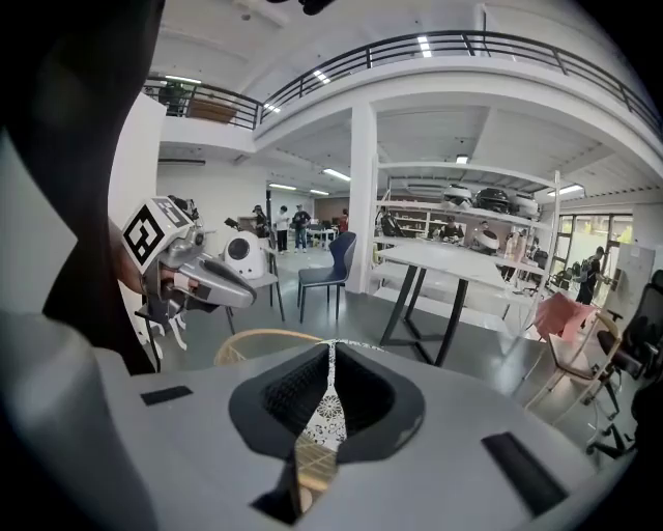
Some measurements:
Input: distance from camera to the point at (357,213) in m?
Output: around 1.73 m
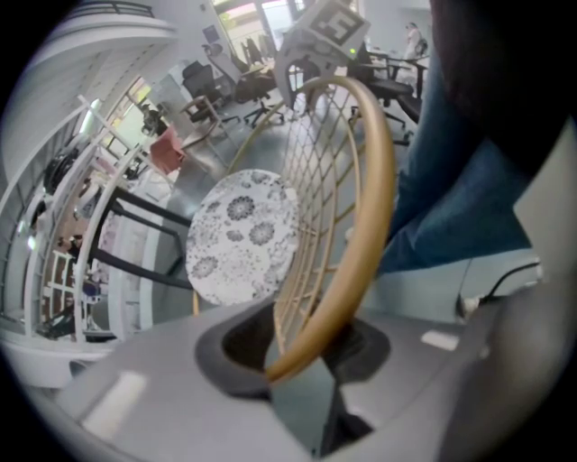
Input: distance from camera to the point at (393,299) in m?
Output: around 0.61 m
